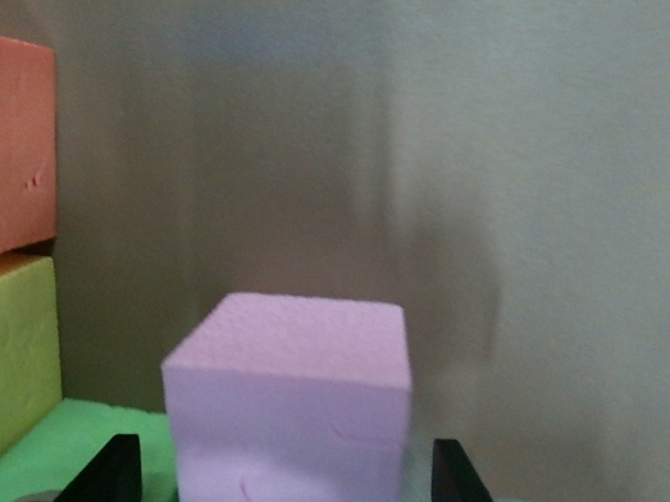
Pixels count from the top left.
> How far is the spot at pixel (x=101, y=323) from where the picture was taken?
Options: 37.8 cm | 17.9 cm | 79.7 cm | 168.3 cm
17.9 cm
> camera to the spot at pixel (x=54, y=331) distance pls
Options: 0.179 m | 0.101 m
0.179 m
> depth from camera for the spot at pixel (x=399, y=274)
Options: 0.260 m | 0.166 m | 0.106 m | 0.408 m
0.166 m
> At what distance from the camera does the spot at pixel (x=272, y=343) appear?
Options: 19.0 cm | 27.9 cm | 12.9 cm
12.9 cm
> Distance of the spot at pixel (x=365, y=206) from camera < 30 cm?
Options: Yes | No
Yes
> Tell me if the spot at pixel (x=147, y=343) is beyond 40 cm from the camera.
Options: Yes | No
No
